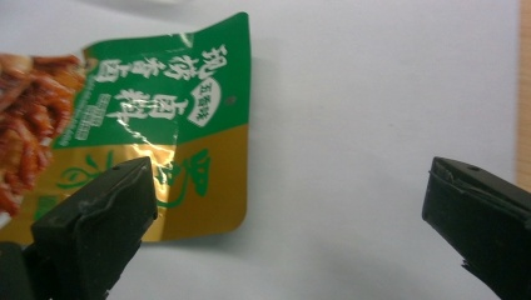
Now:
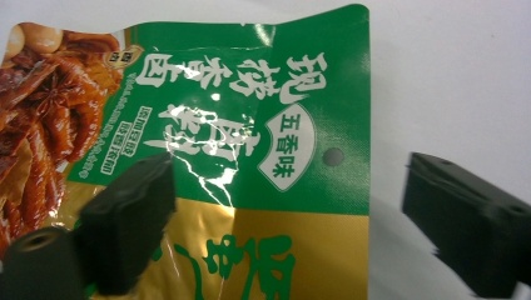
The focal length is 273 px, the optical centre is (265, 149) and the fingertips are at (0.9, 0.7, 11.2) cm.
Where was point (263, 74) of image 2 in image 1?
[187, 64]
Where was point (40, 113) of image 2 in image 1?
[23, 112]
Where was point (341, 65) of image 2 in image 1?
[235, 50]
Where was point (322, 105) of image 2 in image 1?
[225, 75]
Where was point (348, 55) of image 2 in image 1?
[239, 43]
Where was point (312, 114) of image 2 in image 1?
[219, 81]
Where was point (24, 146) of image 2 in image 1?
[13, 135]
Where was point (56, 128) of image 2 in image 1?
[37, 119]
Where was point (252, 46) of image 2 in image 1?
[178, 48]
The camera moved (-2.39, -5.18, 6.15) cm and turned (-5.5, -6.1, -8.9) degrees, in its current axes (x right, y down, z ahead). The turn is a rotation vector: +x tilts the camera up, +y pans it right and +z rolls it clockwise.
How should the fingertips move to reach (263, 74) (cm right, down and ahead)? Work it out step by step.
In image 1: (187, 64)
Lens distortion: small
Corrected for the turn = (187, 64) rotated by (5.5, 6.1, 8.9) degrees = (231, 27)
Disparity in y = 27 − 74 = -47 px
Pixels from centre = 27 − 149 = -122 px
Depth = (focal length × move down − pixels from centre × move ahead) / disparity = (273 × (-5.18) − (-122) × 6.15) / (-47) = (-1414.14 − (-750.3)) / (-47) = -663.84 / (-47) = 14.1 cm
Right of the camera = (x − centre x) × depth / focal length = (263 − 265) × 14.1 / 273 = -0.1 cm
Down from the camera = (y − centre y) × depth / focal length = (74 − 149) × 14.1 / 273 = -3.9 cm
From the fingertips = (right, down, depth) − fingertips = (-0.1, -3.9, 14.1) − (0.9, 0.7, 11.2) = (-1.0, -4.6, 2.9) cm
Between the fingers? no
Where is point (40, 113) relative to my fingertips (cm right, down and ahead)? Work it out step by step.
In image 1: (23, 112)
Lens distortion: small
Corrected for the turn = (23, 112) rotated by (5.5, 6.1, 8.9) degrees = (76, 56)
Disparity in y = 56 − 113 = -57 px
Pixels from centre = 56 − 149 = -93 px
Depth = (focal length × move down − pixels from centre × move ahead) / disparity = (273 × (-5.18) − (-93) × 6.15) / (-57) = (-1414.14 − (-571.95)) / (-57) = -842.19 / (-57) = 14.8 cm
Right of the camera = (x − centre x) × depth / focal length = (40 − 265) × 14.8 / 273 = -12.2 cm
Down from the camera = (y − centre y) × depth / focal length = (113 − 149) × 14.8 / 273 = -2.0 cm
From the fingertips = (right, down, depth) − fingertips = (-12.2, -2.0, 14.8) − (0.9, 0.7, 11.2) = (-13.1, -2.7, 3.6) cm
Between the fingers? no
